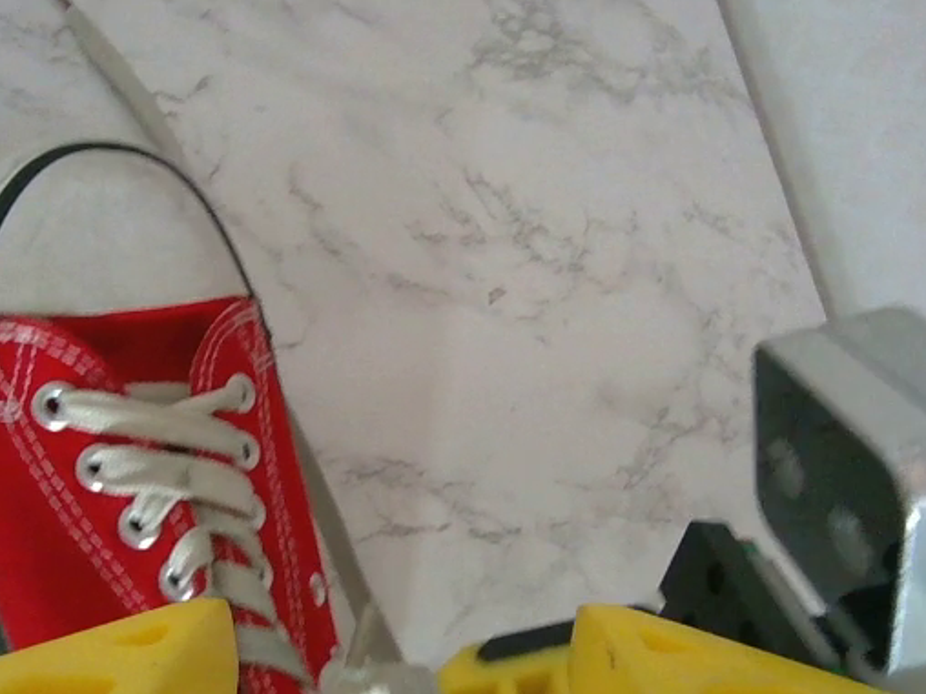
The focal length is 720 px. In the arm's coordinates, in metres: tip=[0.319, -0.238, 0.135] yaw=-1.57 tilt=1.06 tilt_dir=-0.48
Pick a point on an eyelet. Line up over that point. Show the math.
Eyelet: at (46, 403)
Where the gripper would land: (107, 660)
Offset right in the picture ≈ -0.033 m
Offset up in the picture ≈ 0.052 m
Picture right, in the arm's axes = (cos(yaw), sin(yaw)) = (cos(-1.57), sin(-1.57)) = (0.001, -1.000)
Picture up, in the arm's axes = (-sin(yaw), cos(yaw)) = (1.000, 0.001)
Move = offset right * picture right + offset up * picture up = -0.033 * (0.001, -1.000) + 0.052 * (1.000, 0.001) = (0.052, 0.033) m
Target = tip + move = (0.319, -0.238) + (0.052, 0.033) = (0.371, -0.205) m
Length of the move = sqrt(0.052^2 + 0.033^2) = 0.062 m
Lined up before moving (within 0.02 m)? 0.062 >= 0.02, so no
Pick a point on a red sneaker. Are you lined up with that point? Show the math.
Red sneaker: at (102, 467)
Where the gripper would land: (107, 660)
Offset right in the picture ≈ -0.020 m
Offset up in the picture ≈ 0.039 m
Picture right, in the arm's axes = (cos(yaw), sin(yaw)) = (cos(-1.57), sin(-1.57)) = (0.001, -1.000)
Picture up, in the arm's axes = (-sin(yaw), cos(yaw)) = (1.000, 0.001)
Move = offset right * picture right + offset up * picture up = -0.020 * (0.001, -1.000) + 0.039 * (1.000, 0.001) = (0.039, 0.020) m
Target = tip + move = (0.319, -0.238) + (0.039, 0.020) = (0.358, -0.218) m
Length of the move = sqrt(0.039^2 + 0.020^2) = 0.044 m
Lined up (within 0.02 m)? 0.044 >= 0.02, so no
